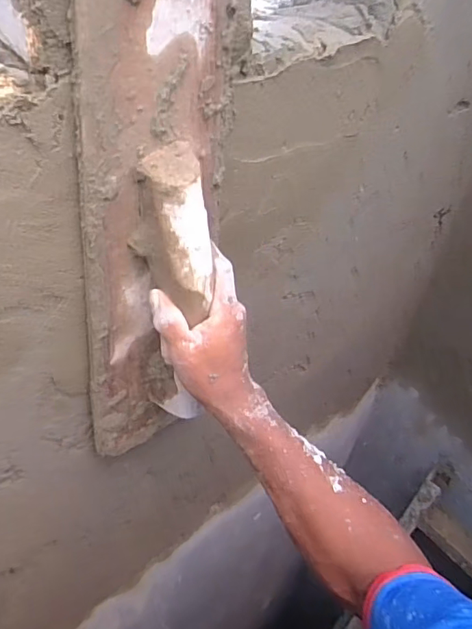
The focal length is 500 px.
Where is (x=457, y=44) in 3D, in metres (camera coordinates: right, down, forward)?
(0.260, -0.315, 0.581)

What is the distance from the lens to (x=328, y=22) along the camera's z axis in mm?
486

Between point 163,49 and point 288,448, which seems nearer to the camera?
point 163,49

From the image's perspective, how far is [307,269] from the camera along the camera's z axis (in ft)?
2.12

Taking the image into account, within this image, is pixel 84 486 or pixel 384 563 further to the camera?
pixel 84 486

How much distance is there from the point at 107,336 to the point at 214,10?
264mm

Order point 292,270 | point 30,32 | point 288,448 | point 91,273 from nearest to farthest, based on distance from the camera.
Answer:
1. point 30,32
2. point 91,273
3. point 288,448
4. point 292,270

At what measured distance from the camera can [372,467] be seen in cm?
140.1

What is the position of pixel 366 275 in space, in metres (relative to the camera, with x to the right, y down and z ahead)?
(0.204, -0.062, 0.780)

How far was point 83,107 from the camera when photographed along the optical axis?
313 mm

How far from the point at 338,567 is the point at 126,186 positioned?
1.187 ft

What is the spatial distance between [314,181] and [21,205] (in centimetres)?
31.7

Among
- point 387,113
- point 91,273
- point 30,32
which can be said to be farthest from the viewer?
point 387,113

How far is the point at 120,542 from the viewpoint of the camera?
765mm

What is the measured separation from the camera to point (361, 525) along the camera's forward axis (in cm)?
43.4

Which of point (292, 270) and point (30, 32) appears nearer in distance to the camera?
point (30, 32)

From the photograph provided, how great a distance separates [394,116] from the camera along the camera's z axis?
1.891ft

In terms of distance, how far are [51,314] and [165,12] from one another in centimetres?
23.1

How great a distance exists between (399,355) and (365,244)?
1.567 feet

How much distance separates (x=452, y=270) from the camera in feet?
3.00

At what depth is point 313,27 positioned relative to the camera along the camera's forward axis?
0.47 meters

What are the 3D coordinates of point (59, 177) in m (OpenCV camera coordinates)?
(-0.118, -0.092, 0.338)

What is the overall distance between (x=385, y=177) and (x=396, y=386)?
67.3 cm
